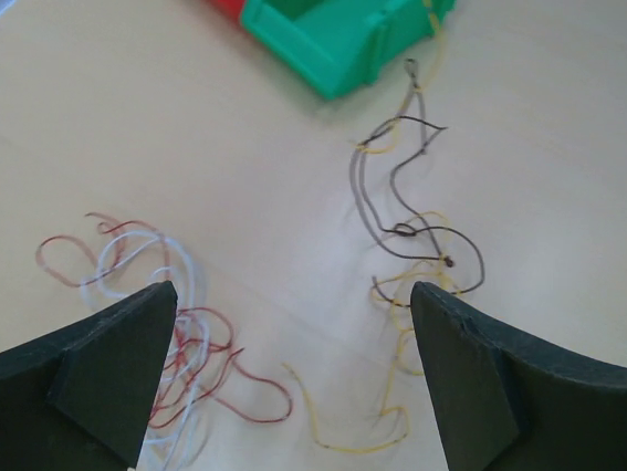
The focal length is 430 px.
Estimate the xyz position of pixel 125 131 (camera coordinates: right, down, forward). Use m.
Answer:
(-0.165, -0.091, 0.377)

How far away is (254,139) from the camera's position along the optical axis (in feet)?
1.232

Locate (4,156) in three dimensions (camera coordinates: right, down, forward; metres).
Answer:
(-0.264, -0.067, 0.365)

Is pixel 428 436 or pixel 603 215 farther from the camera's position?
pixel 603 215

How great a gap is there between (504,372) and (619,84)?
0.444 meters

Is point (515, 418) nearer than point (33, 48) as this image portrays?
Yes

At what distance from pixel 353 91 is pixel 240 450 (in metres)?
0.309

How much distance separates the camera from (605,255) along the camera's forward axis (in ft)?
1.111

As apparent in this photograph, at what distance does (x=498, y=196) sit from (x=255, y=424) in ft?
0.849

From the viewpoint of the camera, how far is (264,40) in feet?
1.241

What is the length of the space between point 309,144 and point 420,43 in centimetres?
16.0

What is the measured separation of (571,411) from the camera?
0.198 feet

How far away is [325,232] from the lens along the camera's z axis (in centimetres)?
34.3

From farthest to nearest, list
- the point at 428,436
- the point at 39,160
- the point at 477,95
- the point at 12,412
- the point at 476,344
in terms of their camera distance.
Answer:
the point at 477,95 → the point at 39,160 → the point at 428,436 → the point at 476,344 → the point at 12,412

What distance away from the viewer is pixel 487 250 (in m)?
0.339

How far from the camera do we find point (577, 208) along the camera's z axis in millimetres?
355

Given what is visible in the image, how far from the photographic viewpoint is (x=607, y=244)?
0.342m

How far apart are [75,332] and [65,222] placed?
28.5cm

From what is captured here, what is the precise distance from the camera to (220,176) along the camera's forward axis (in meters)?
0.361

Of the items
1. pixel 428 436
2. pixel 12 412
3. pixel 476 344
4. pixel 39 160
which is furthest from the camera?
pixel 39 160

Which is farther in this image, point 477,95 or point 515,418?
point 477,95

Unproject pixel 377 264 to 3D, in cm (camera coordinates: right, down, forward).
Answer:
(4.9, 2.3, 33.3)

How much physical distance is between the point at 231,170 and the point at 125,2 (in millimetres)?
232
